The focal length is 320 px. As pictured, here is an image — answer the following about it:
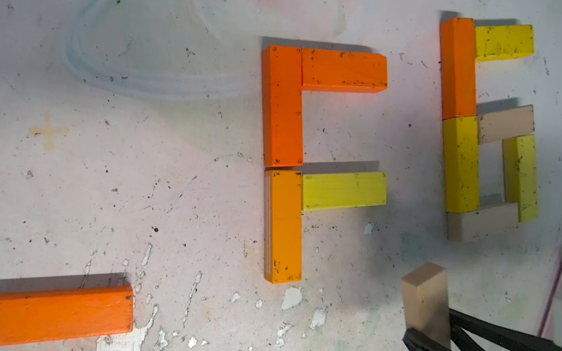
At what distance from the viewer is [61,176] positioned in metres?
0.20

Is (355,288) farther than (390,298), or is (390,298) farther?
(390,298)

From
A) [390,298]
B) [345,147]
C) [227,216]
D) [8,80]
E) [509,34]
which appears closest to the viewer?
[8,80]

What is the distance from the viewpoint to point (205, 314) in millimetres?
245

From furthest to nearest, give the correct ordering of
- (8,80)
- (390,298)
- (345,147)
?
(390,298)
(345,147)
(8,80)

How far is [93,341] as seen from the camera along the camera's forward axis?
0.663 feet

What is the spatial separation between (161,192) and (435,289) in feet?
0.71

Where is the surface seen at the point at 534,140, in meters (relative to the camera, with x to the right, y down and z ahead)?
(0.264, -0.032, 0.424)

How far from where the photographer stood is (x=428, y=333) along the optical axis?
0.26 meters

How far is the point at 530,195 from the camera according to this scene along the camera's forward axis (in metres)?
0.42

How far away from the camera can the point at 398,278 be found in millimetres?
349

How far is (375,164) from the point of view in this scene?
33.4 cm

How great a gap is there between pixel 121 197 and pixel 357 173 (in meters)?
0.20

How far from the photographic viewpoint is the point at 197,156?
24.4 cm

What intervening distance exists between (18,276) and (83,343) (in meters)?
0.06

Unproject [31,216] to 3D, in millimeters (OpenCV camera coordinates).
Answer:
(-166, 25, 185)

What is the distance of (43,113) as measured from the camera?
190mm

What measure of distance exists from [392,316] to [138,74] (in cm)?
31.5

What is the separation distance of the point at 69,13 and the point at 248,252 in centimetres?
21.0

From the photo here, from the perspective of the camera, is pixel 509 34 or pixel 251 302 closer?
pixel 251 302

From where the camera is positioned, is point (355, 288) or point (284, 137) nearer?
point (284, 137)

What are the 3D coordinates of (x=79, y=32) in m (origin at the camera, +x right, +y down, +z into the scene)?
(-0.138, -0.092, 0.203)

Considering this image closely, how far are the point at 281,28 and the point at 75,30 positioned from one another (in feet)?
0.53
